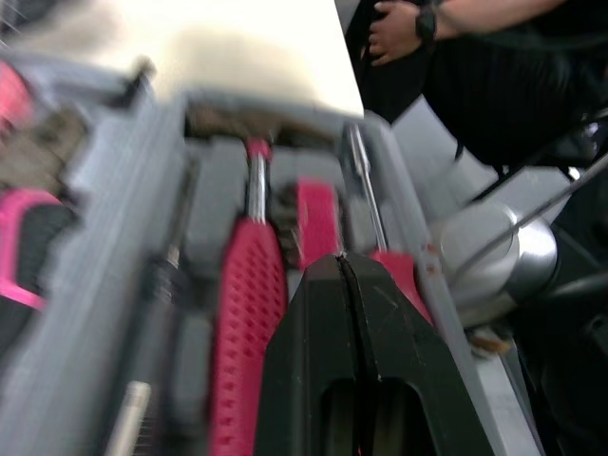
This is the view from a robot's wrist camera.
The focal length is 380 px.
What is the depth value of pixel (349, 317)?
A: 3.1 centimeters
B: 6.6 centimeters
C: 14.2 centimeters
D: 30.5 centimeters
B: 6.6 centimeters
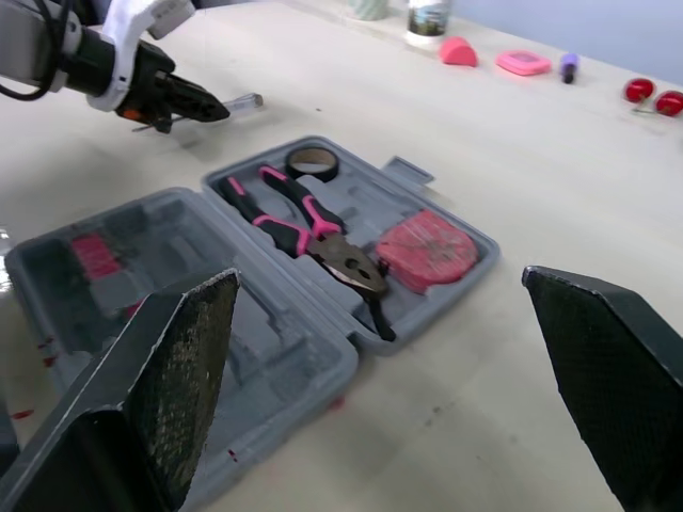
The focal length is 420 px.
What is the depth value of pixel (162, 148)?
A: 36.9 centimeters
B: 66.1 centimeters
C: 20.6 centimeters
A: 36.9 centimeters
